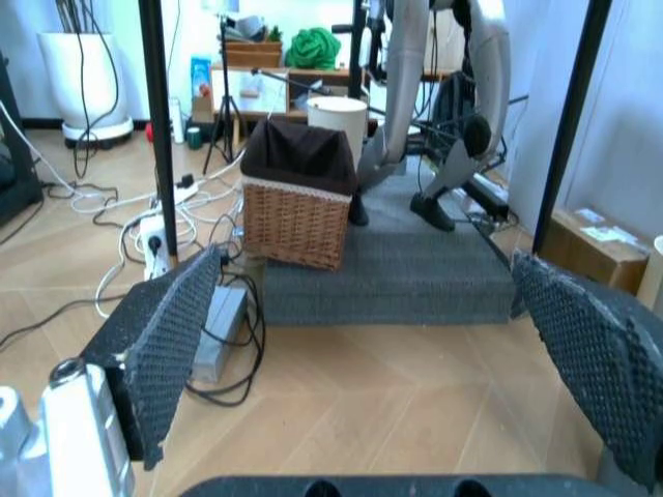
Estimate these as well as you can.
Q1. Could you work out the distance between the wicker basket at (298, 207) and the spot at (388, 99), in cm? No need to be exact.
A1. About 36 cm.

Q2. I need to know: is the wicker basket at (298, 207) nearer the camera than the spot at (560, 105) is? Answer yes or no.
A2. Yes.

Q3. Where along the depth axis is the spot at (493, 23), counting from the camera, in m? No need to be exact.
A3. About 0.94 m.

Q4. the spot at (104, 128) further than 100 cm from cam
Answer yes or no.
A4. Yes.

